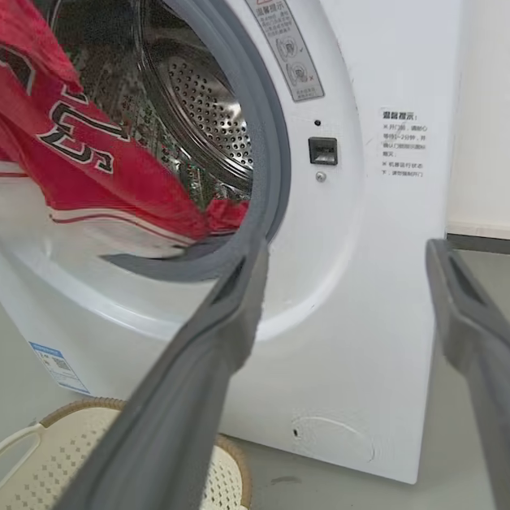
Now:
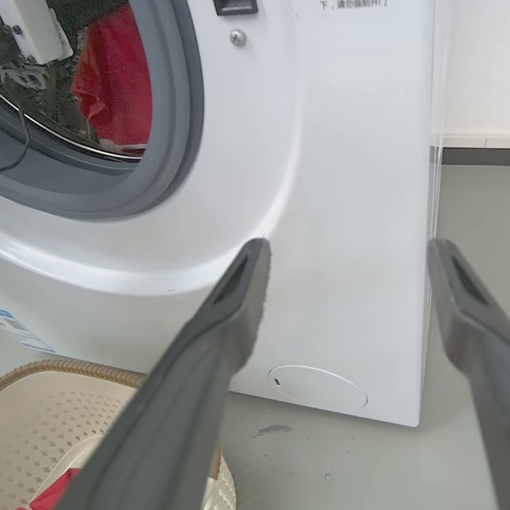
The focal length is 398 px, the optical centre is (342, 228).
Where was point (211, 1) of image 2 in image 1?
[308, 154]
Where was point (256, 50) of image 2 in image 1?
[331, 184]
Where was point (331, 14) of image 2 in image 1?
[387, 176]
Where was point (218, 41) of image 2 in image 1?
[306, 177]
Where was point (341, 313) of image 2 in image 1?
[363, 372]
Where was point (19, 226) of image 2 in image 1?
[102, 280]
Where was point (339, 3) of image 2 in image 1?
[393, 172]
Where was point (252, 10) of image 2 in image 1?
[334, 162]
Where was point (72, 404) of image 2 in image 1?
hidden
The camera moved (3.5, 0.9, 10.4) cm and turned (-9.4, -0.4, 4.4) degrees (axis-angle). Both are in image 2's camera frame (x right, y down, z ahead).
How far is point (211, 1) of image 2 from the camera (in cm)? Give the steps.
Same point in image 1: (308, 154)
Lens distortion: small
Corrected for the turn = (308, 154) rotated by (9.4, 0.4, -4.4) degrees = (301, 87)
Disparity in x = 301 − 211 = 90 px
Pixels from centre = 301 − 342 = -41 px
Depth = (focal length × move right − pixels from centre × move ahead) ÷ disparity = (398 × 3.5 − (-41) × 10.4) ÷ 90 = (1393 − (-426.4)) ÷ 90 = 1819.4 ÷ 90 = 20.2 cm
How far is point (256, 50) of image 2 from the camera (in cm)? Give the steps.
Same point in image 1: (331, 184)
Lens distortion: small
Corrected for the turn = (331, 184) rotated by (9.4, 0.4, -4.4) degrees = (327, 117)
Disparity in x = 327 − 256 = 71 px
Pixels from centre = 327 − 342 = -15 px
Depth = (focal length × move right − pixels from centre × move ahead) ÷ disparity = (398 × 3.5 − (-15) × 10.4) ÷ 71 = (1393 − (-156)) ÷ 71 = 1549 ÷ 71 = 21.8 cm
